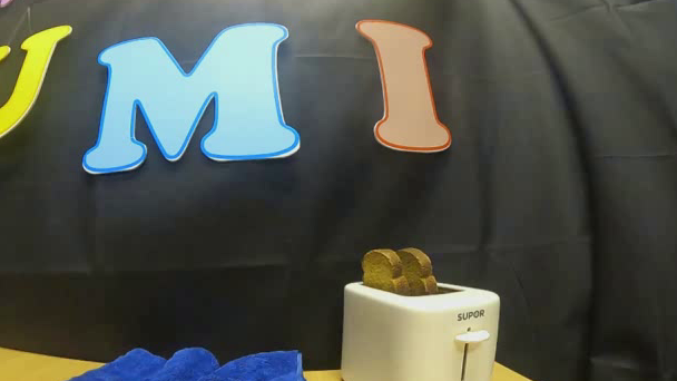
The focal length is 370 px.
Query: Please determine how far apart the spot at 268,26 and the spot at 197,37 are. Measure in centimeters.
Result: 13.8cm.
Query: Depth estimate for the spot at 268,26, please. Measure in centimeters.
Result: 62.3cm.
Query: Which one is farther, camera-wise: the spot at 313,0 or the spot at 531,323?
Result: The spot at 313,0.
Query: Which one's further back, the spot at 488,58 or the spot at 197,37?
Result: The spot at 488,58.
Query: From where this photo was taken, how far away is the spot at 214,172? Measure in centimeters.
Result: 53.2cm.
